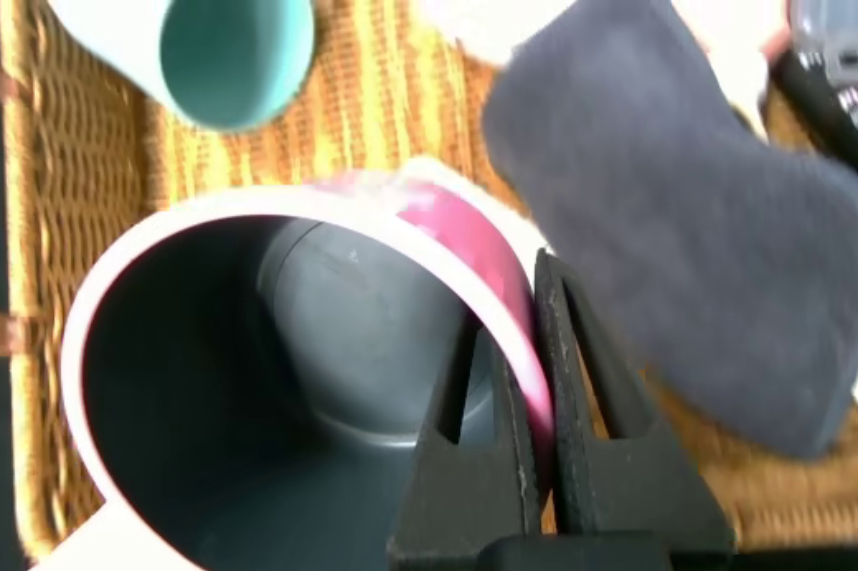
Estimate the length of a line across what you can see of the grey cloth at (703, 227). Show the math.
Actual size ≈ 16.1 cm
Edges: (514, 52), (856, 370)
Apparent size = sqrt((856 - 514)^2 + (370 - 52)^2) = 467 px
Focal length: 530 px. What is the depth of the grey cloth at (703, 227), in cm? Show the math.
Depth = focal length * actual size / apparent size = 530 * 16.1 / 467 = 18.3 cm
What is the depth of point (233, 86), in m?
0.26
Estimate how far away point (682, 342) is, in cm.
19.1
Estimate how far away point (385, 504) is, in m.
0.11
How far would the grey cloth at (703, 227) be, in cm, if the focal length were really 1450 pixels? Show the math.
Depth = focal length * actual size / apparent size = 1450 * 16.1 / 467 = 50.0 cm
